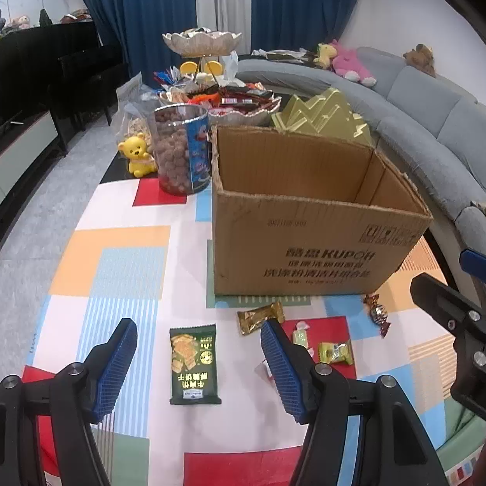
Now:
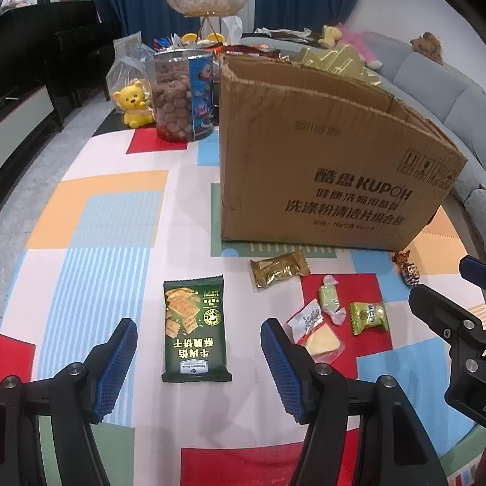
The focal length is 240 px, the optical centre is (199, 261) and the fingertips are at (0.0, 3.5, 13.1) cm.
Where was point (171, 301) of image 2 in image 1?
[175, 345]
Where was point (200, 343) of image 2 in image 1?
[197, 376]
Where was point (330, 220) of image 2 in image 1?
[302, 279]
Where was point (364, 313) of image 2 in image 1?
[330, 352]
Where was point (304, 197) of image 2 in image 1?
[278, 266]
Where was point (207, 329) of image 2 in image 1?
[203, 366]
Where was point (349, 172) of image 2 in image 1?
[315, 247]
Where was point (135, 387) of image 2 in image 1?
[149, 408]
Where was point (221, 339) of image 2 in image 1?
[213, 374]
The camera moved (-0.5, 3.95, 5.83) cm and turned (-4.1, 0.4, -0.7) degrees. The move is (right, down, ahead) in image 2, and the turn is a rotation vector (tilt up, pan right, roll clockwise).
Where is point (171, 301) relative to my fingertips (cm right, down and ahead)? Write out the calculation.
In image 1: (175, 345)
Lens distortion: too large to triangulate
Estimated depth ≈ 19.2 cm
Right of the camera = (x − centre x) × depth / focal length = (171 − 199) × 19.2 / 240 = -2.2 cm
Down from the camera = (y − centre y) × depth / focal length = (301 − 261) × 19.2 / 240 = 3.2 cm
From the fingertips = (right, down, depth) − fingertips = (-2.2, 3.2, 19.2) − (0.0, 3.5, 13.1) = (-2.2, -0.3, 6.1) cm
Between the fingers? no
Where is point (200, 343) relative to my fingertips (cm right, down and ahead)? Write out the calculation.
In image 1: (197, 376)
Lens distortion: too large to triangulate
Estimated depth ≈ 17.1 cm
Right of the camera ≈ 0.1 cm
Down from the camera ≈ 6.1 cm
From the fingertips = (right, down, depth) − fingertips = (0.1, 6.1, 17.1) − (0.0, 3.5, 13.1) = (0.1, 2.6, 4.0) cm
Between the fingers? no
